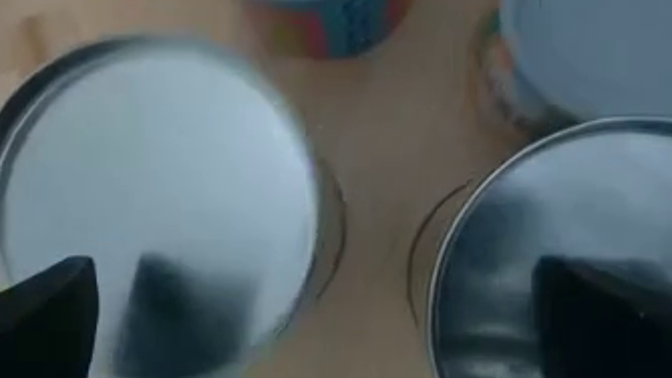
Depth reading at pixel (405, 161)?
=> 0.215 meters
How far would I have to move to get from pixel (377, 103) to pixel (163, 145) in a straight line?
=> 0.108 meters
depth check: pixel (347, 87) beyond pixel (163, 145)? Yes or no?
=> Yes
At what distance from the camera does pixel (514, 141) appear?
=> 0.209 meters
